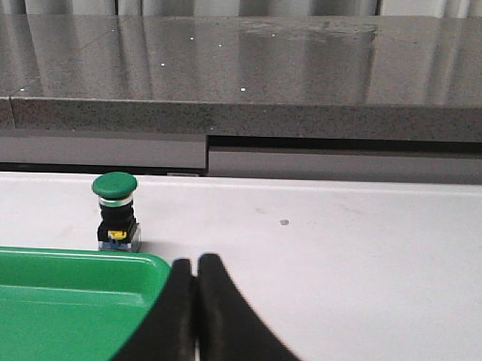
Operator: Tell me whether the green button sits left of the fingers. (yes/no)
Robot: yes
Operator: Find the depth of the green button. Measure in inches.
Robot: 15.2
